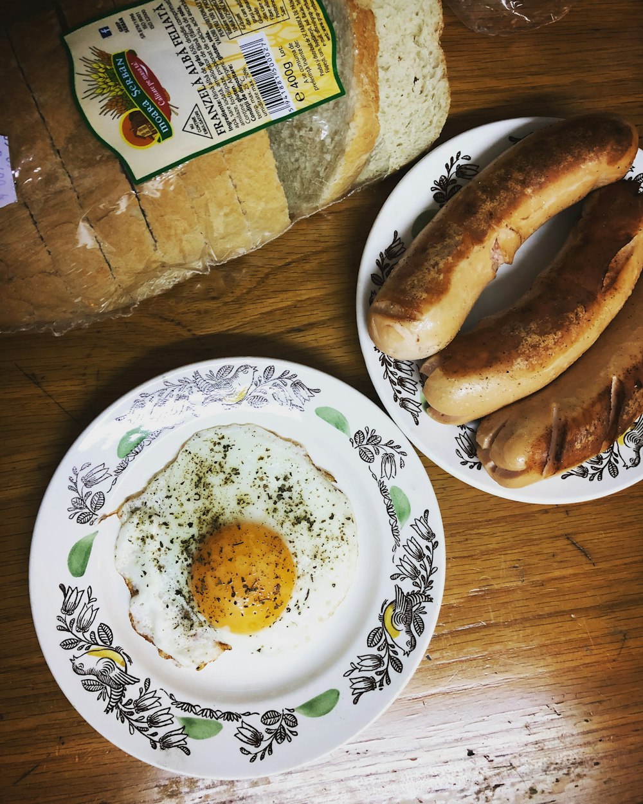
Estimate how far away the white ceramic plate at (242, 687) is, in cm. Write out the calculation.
Edge pixels: (237, 357), (237, 780)
True span ~ 20.2 cm
Span in pixels = 780 - 357 = 423 px
Focal length ~ 740 px
Depth = focal length * true span / span in pixels = 740 * 20.2 / 423 = 35.3 cm
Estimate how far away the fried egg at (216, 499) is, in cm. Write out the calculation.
Edge pixels: (213, 426), (213, 662)
True span ~ 11.5 cm
Span in pixels = 662 - 426 = 236 px
Depth = focal length * true span / span in pixels = 740 * 11.5 / 236 = 36.1 cm
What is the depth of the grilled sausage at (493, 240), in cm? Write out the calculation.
Edge pixels: (377, 349), (621, 117)
True span ~ 15.1 cm
Span in pixels = sqrt((621 - 377)**2 + (349 - 117)**2) = 337 px
Depth = focal length * true span / span in pixels = 740 * 15.1 / 337 = 33.2 cm
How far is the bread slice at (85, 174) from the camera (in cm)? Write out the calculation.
Edge pixels: (85, 0), (85, 300)
True span ~ 11.7 cm
Span in pixels = 300 - 0 = 300 px
Depth = focal length * true span / span in pixels = 740 * 11.7 / 300 = 28.9 cm
